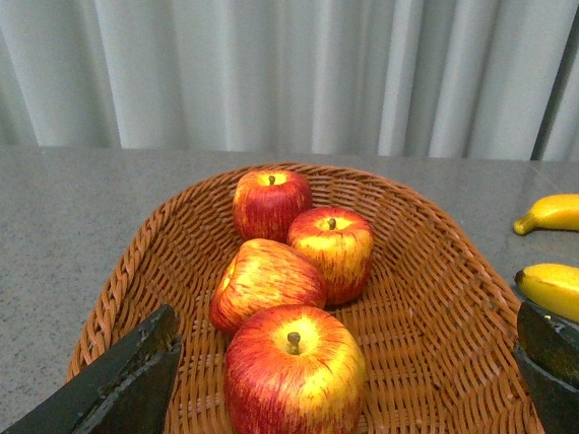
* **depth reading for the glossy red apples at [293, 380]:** 17 cm
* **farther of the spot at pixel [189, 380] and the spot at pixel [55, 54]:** The spot at pixel [55, 54]
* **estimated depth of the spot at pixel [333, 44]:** 56 cm
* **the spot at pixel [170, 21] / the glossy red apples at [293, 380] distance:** 58 cm
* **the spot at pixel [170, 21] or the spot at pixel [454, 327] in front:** The spot at pixel [454, 327]
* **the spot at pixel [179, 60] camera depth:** 62 cm
